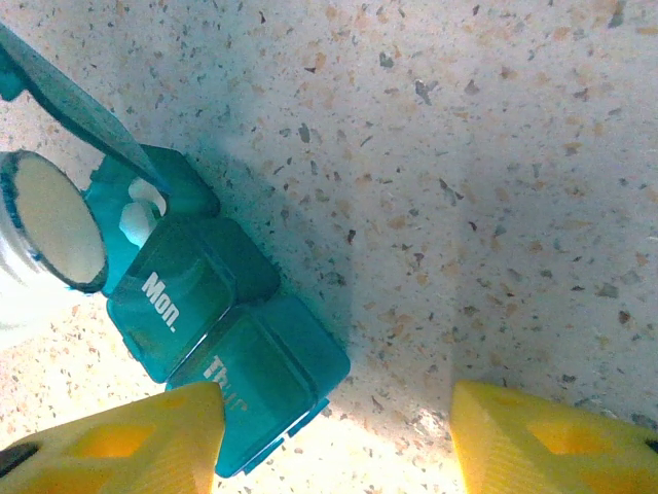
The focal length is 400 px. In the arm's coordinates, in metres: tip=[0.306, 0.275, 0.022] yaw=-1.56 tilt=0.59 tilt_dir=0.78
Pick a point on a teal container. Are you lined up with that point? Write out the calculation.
Teal container: at (197, 268)
Where the gripper would land: (340, 397)
Error right in the picture ≈ -0.033 m
Error up in the picture ≈ 0.030 m
Picture right, in the arm's axes = (cos(yaw), sin(yaw)) = (cos(-1.56), sin(-1.56)) = (0.011, -1.000)
Picture up, in the arm's axes = (-sin(yaw), cos(yaw)) = (1.000, 0.011)
Move = error right · picture right + error up · picture up = -0.033 · (0.011, -1.000) + 0.030 · (1.000, 0.011) = (0.030, 0.033) m
Goal = tip + move = (0.306, 0.275) + (0.030, 0.033) = (0.336, 0.308) m
Length of the move = √(0.030² + 0.033²) = 0.045 m
Lined up (within 0.02 m)? 0.045 ≥ 0.02, so no
